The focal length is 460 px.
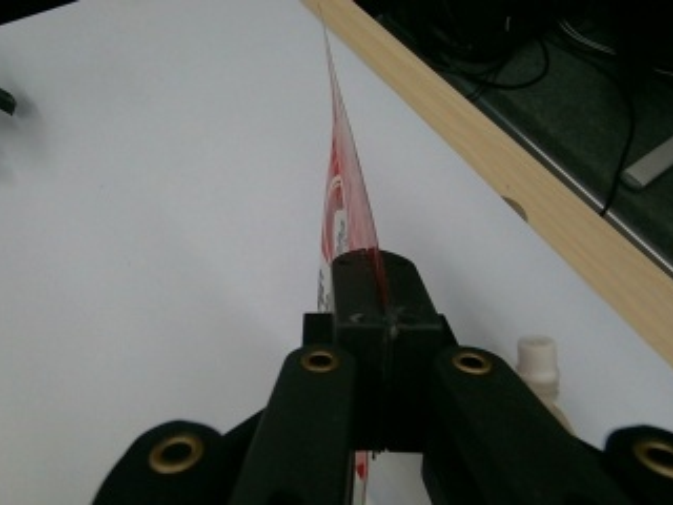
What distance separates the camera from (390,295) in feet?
0.293

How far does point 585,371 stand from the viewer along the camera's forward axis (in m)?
0.391

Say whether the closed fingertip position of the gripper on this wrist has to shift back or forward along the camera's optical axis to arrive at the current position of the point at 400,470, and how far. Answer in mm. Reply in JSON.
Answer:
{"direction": "forward", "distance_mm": 231}

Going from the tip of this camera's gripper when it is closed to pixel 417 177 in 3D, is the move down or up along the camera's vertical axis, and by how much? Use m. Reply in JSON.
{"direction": "up", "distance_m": 0.084}

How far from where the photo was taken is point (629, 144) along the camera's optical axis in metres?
1.468

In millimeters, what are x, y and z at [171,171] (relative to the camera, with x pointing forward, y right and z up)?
(464, -170, 83)

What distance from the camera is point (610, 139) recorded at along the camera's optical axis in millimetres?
1476

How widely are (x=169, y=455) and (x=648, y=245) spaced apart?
1.549 m

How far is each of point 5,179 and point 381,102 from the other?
16.02 inches

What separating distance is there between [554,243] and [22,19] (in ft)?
2.290

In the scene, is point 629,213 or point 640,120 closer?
point 629,213

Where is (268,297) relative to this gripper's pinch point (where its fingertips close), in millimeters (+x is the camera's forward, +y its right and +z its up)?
(292, -67, -33)

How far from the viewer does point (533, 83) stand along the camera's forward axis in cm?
158.6

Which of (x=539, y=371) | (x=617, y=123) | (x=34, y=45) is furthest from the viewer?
(x=617, y=123)

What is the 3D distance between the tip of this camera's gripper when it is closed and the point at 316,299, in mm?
295

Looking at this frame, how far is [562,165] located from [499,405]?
1.543 m

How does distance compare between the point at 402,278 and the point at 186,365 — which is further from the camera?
the point at 186,365

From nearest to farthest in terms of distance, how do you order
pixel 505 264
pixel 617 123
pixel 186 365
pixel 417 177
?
1. pixel 186 365
2. pixel 505 264
3. pixel 417 177
4. pixel 617 123

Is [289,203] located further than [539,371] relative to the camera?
Yes

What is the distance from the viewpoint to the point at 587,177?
4.596 ft

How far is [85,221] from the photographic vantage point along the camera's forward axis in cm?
43.1

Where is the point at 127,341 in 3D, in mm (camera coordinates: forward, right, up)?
(380, -177, -75)

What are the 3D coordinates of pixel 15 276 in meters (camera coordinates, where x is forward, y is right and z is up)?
(0.403, -0.290, -0.022)

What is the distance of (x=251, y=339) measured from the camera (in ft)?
1.264

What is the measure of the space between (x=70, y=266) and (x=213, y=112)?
0.727ft

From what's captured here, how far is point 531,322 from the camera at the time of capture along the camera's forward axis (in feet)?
1.336

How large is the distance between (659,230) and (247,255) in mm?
1368
